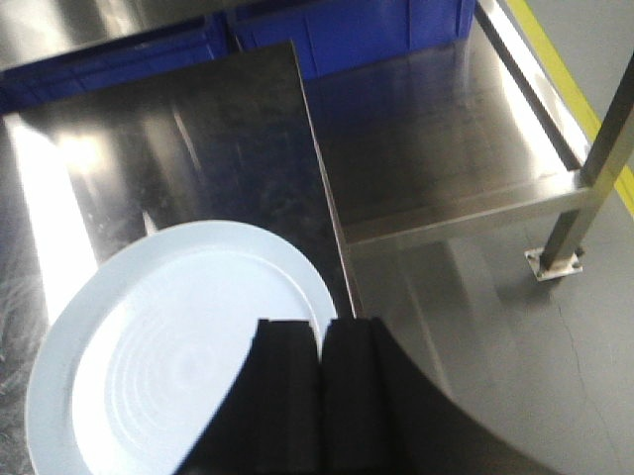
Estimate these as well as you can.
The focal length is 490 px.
The actual distance between pixel [204, 284] and pixel [428, 439] is close to 10.6 inches.
From the camera, pixel [79, 262] is more distant than pixel [70, 344] by 1.9 inches.
The depth at pixel [204, 284] is 12.9 inches.
In camera coordinates, pixel [428, 439] has a depth of 2.9 inches.
The estimated depth of pixel [386, 221] from the camera is 31.9 inches.
